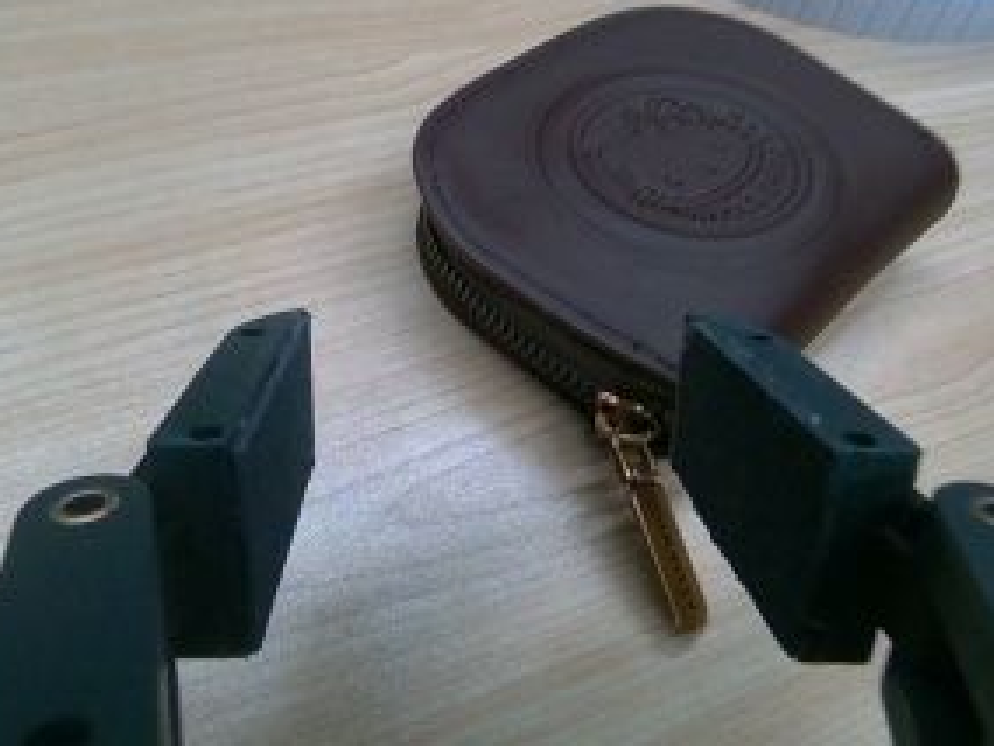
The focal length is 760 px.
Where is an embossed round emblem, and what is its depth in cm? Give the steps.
Location: (684, 159)
Edges: (577, 124), (802, 199)
Size in the image = sqrt((802 - 577)**2 + (199 - 124)**2) = 237 px
Physical size ~ 4.7 cm
Depth = focal length * physical size / size in the image = 760 * 4.7 / 237 = 15.1 cm
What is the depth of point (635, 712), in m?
0.116
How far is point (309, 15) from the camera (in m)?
0.229
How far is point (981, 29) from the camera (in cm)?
24.2
